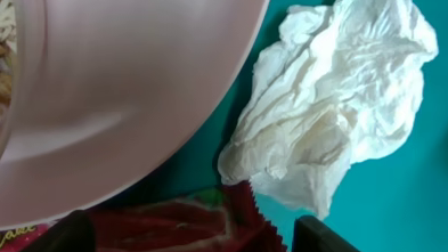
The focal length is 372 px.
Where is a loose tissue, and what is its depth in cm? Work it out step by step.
Pixel: (343, 98)
Endpoints: (280, 39), (422, 94)
Span in the image = sqrt((422 - 280)^2 + (94 - 39)^2) = 152 px
True span: about 4.4 cm
Depth = focal length * true span / span in the image = 372 * 4.4 / 152 = 10.8 cm
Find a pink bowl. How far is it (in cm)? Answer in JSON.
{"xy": [127, 41], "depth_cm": 12.0}
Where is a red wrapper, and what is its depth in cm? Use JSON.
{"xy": [170, 234], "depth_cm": 11.0}
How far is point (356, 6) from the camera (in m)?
0.111
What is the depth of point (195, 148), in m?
0.132
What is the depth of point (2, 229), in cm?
11.3
